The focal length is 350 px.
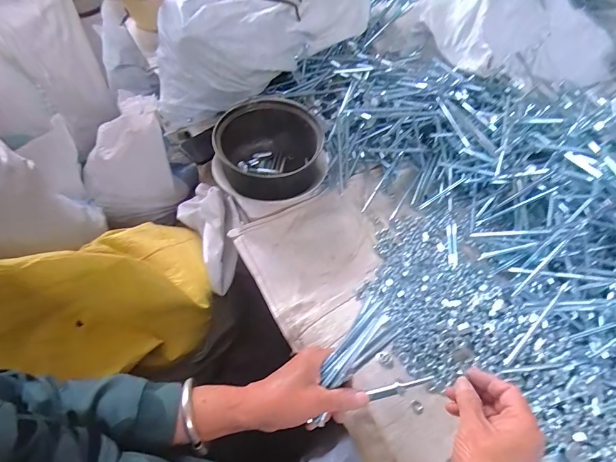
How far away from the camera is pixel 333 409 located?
36.9cm

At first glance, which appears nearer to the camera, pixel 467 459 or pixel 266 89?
pixel 467 459

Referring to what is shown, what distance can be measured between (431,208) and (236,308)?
1.322 ft

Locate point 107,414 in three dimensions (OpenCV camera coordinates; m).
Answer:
(-0.190, 0.174, 0.334)

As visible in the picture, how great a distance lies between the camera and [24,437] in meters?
0.23

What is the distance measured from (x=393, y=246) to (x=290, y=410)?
0.995 feet

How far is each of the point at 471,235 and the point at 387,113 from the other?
10.47 inches

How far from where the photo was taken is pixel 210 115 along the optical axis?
0.73 meters

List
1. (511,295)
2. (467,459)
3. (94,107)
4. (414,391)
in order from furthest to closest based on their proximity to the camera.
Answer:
1. (94,107)
2. (511,295)
3. (414,391)
4. (467,459)

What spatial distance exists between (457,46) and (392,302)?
53.2 cm

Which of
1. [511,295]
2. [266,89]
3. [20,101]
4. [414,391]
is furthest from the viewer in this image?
[20,101]

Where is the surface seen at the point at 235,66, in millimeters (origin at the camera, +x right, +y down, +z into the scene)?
(-132, -300, 641)

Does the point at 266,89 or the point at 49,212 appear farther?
the point at 266,89

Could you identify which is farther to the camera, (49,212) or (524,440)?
(49,212)

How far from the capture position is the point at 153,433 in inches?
13.27

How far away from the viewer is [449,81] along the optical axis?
649mm

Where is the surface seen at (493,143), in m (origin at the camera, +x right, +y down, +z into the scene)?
(0.320, -0.150, 0.605)

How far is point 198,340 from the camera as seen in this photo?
0.60 m

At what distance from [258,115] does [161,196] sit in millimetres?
366

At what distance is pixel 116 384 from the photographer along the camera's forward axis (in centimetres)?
35.8

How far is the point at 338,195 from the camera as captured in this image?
0.62 metres

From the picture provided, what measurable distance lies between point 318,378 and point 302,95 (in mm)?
568

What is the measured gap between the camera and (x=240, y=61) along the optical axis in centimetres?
63.6
